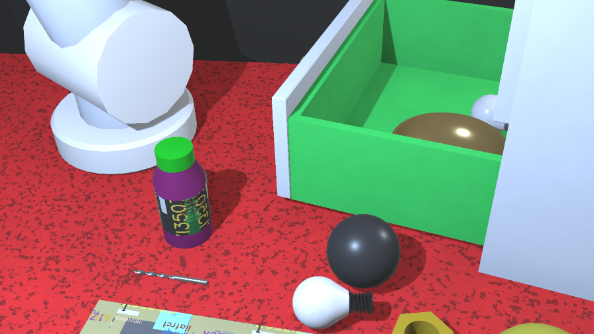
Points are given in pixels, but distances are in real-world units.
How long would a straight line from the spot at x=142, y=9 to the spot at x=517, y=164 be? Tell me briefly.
They're about 336 mm apart.
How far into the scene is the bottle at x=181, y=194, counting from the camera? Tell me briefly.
Looks like 515 mm.
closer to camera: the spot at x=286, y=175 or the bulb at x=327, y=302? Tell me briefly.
It looks like the bulb at x=327, y=302 is nearer.
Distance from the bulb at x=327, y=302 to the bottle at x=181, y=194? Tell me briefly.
Looks like 145 mm.
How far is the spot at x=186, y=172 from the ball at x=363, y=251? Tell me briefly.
Roughly 151 mm.
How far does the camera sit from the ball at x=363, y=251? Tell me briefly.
475 mm, roughly.
